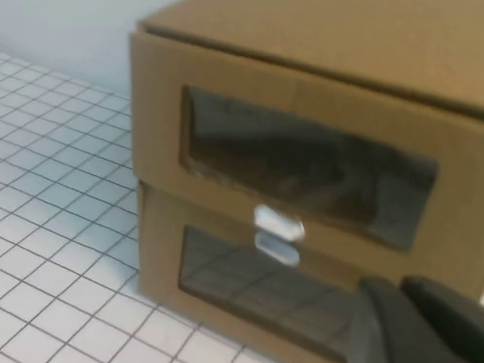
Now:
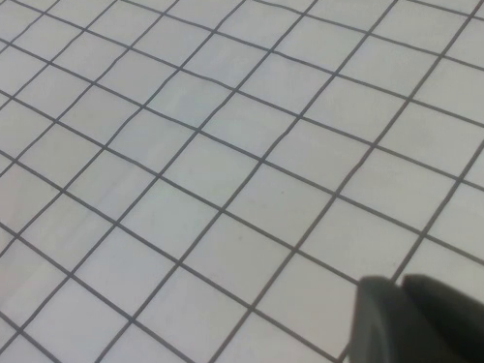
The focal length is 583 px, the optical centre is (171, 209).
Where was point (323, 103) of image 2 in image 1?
out of view
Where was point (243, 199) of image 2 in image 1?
out of view
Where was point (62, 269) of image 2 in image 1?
out of view
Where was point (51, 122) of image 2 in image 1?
out of view
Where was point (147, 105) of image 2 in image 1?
out of view
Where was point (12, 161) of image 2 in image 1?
out of view
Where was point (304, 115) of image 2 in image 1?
out of view
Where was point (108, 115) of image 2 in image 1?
out of view
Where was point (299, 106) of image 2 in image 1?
out of view
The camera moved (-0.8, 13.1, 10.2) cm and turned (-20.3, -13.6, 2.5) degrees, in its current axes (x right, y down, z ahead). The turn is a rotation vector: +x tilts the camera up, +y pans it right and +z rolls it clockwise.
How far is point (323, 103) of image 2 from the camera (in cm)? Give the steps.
In image 1: out of view, so can't triangulate
Depth by eye: about 36.0 cm
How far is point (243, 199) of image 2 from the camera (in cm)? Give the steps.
In image 1: out of view, so can't triangulate
Depth by eye: about 33.2 cm
